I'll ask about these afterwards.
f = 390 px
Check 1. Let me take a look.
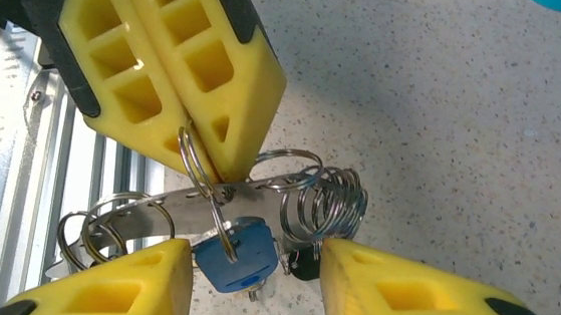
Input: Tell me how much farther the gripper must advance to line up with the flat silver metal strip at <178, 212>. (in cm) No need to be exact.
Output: Counting only the direction the gripper points, the flat silver metal strip at <178, 212> is ahead of the jaw tips by 2 cm.
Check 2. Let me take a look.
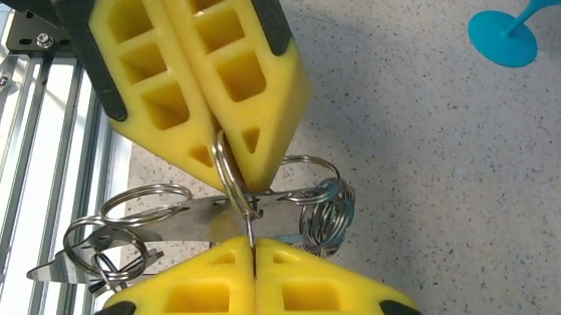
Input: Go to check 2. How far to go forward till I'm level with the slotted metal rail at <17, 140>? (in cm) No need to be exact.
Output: Moving straight along its axis, the tool tip reaches the level of the slotted metal rail at <17, 140> after 21 cm.
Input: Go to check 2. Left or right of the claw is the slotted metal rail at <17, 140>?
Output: Relative to my fingers, the slotted metal rail at <17, 140> is on my left.
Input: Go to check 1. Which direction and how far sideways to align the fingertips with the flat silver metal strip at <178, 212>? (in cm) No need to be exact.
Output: The left/right displacement of the flat silver metal strip at <178, 212> relative to the tool tip is 2 cm left.
